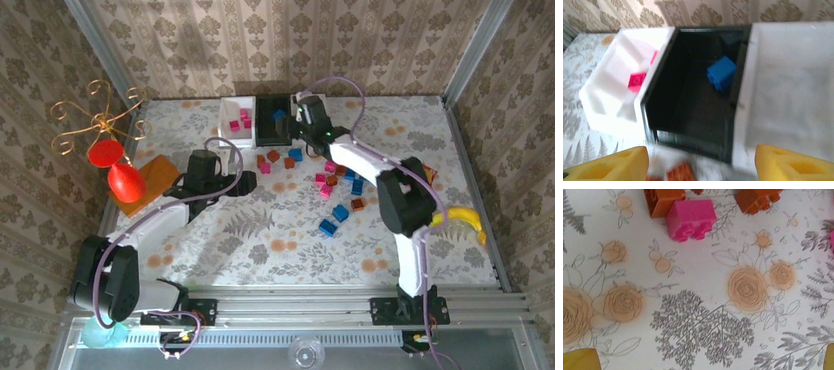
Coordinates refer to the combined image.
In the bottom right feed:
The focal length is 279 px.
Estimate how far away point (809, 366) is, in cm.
24.3
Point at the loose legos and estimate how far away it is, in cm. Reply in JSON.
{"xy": [690, 219], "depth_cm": 21.1}
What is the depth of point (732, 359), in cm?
21.9
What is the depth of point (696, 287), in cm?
22.9
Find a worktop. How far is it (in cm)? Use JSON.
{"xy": [690, 329], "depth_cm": 21.5}
